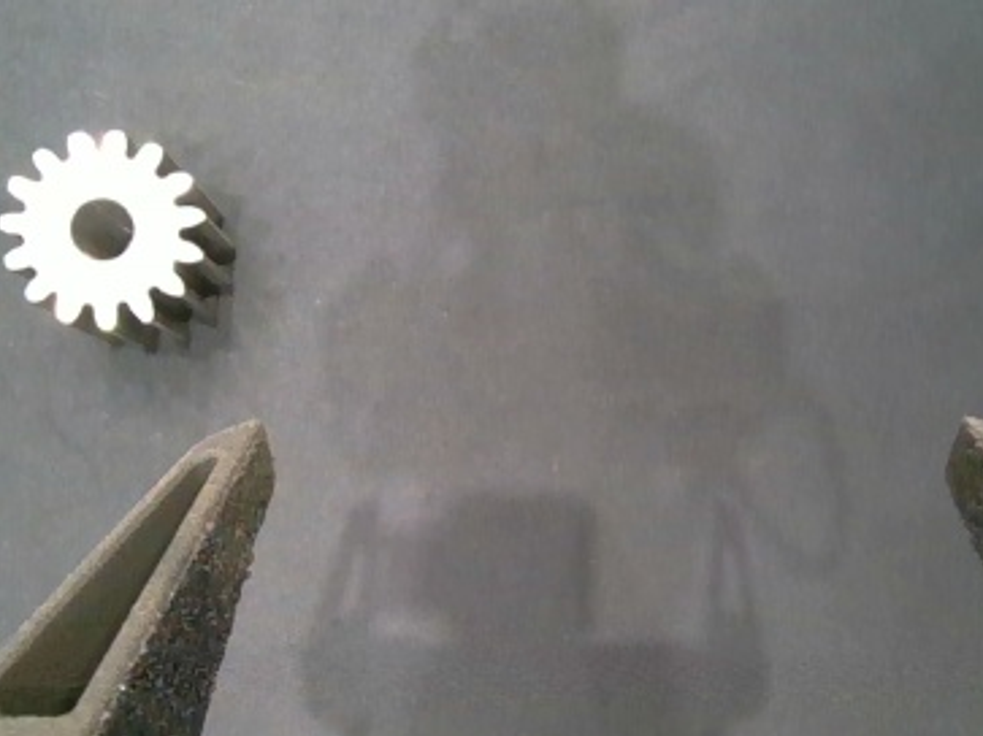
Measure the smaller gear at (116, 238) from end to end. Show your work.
Physical size ≈ 5.0 cm
Edge pixels: (83, 325), (154, 143)
Size in the image = √((154 - 83)² + (325 - 143)²) = 195 px
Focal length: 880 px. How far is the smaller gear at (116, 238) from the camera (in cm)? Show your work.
Depth = focal length × physical size / size in the image = 880 × 5.0 / 195 = 22.6 cm
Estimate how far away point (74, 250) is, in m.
0.220
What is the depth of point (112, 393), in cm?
24.8
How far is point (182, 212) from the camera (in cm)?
22.2
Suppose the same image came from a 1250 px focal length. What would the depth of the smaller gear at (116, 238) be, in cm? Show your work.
Depth = focal length × physical size / size in the image = 1250 × 5.0 / 195 = 32.1 cm
